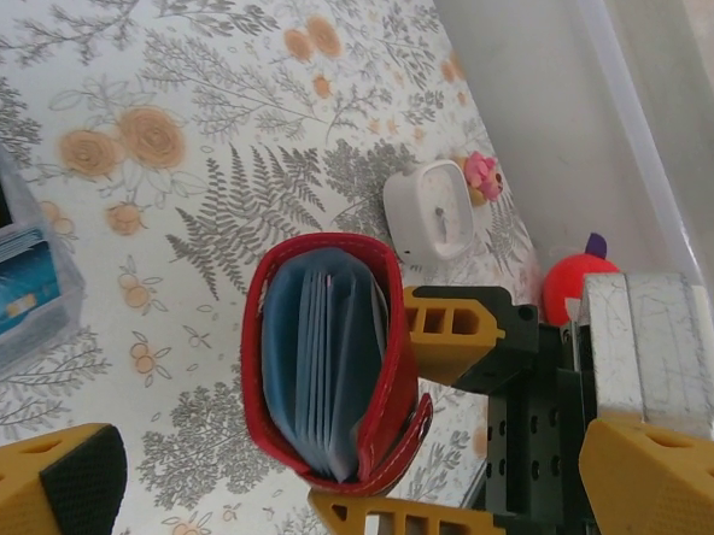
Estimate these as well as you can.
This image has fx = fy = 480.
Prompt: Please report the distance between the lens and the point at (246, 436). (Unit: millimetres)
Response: 285 millimetres

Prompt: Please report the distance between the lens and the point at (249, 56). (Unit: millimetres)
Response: 356 millimetres

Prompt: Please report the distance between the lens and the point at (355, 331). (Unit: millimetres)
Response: 130 millimetres

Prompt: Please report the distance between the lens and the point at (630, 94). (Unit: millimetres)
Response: 626 millimetres

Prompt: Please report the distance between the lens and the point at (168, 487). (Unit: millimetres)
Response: 245 millimetres

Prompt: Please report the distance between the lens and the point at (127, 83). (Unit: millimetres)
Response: 279 millimetres

